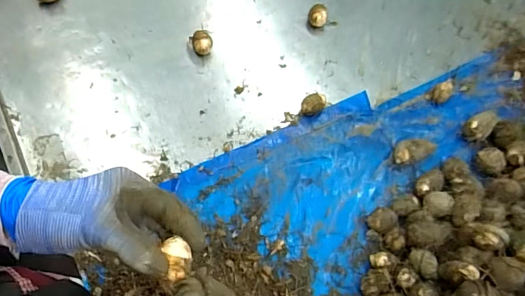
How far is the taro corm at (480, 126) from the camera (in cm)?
66.9
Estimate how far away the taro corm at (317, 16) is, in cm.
75.8
